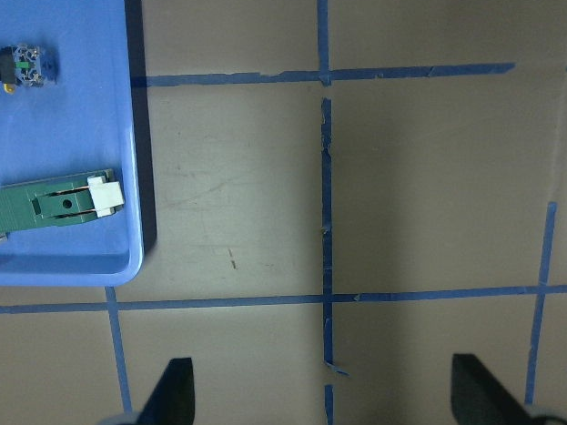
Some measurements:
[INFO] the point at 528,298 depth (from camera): 18.7 inches.
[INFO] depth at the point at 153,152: 16.9 inches.
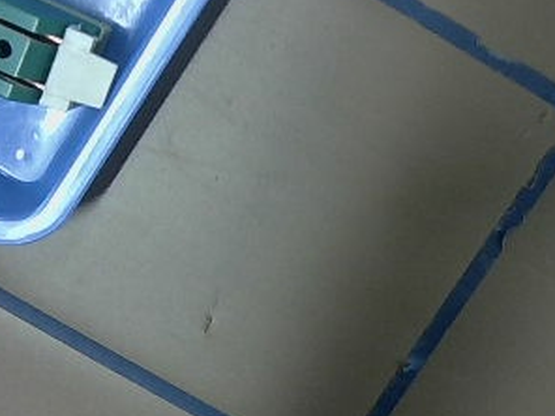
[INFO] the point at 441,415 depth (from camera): 18.3 inches.
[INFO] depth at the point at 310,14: 16.4 inches.
